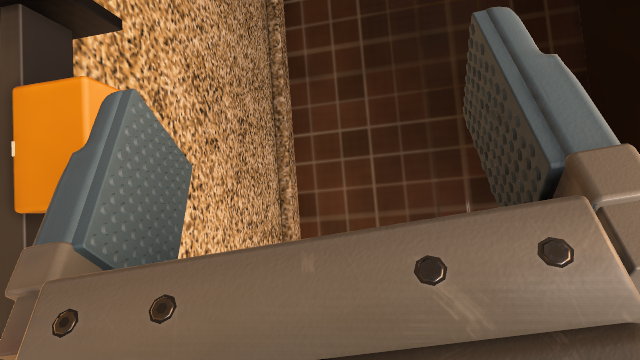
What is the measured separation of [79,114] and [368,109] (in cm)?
69.6

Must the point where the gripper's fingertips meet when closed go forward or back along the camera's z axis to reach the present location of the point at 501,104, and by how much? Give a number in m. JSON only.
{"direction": "back", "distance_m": 0.033}

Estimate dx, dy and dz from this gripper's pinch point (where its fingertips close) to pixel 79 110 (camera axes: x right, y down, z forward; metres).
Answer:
(-0.123, -0.012, 0.089)

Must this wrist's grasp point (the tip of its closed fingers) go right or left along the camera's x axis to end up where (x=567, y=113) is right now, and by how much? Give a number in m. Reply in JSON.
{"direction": "right", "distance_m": 0.051}

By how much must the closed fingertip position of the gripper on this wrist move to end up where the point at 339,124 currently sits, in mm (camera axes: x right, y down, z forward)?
(44, -92, 748)

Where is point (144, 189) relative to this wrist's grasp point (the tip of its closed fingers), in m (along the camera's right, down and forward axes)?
(-0.045, 0.027, -0.014)

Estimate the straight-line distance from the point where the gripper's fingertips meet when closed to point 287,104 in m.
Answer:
0.69

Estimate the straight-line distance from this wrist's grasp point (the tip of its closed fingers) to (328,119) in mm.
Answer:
761

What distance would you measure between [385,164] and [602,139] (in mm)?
779

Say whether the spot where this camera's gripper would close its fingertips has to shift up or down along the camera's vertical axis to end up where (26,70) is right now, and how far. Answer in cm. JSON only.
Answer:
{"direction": "up", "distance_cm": 3.9}

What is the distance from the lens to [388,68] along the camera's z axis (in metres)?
0.86

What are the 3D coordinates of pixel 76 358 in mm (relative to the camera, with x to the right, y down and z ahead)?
(-39, 28, 66)

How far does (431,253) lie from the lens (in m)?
0.06

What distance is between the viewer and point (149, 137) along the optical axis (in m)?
0.12

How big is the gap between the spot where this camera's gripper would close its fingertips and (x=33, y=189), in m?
0.18

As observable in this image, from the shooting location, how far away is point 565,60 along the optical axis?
794 millimetres

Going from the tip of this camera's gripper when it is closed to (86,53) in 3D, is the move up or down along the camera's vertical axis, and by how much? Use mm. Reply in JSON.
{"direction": "up", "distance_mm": 75}

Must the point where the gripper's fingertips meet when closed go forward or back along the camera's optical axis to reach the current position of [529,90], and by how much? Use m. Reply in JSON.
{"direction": "back", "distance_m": 0.041}

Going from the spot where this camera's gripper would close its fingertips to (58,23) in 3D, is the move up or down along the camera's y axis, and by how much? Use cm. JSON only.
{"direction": "up", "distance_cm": 7.6}

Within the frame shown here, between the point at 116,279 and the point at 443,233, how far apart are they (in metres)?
0.06
